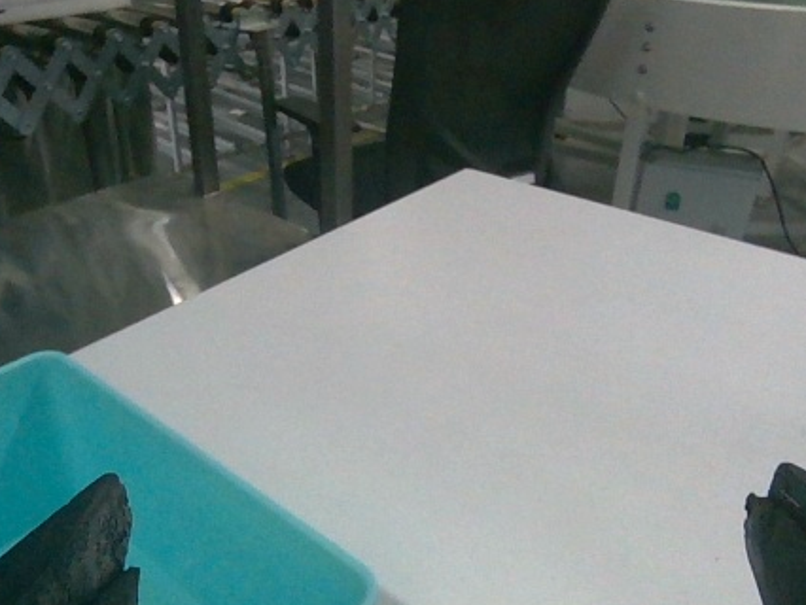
### What's the z-distance of the turquoise blue box at (258, 543) from the camera (mm)?
314

### How far left/right must the TCP travel to sit in line with the turquoise blue box at (258, 543) (mm)?
left: 59

### In its own camera frame, must the tool tip rise or drop to point straight at the turquoise blue box at (258, 543)?
down

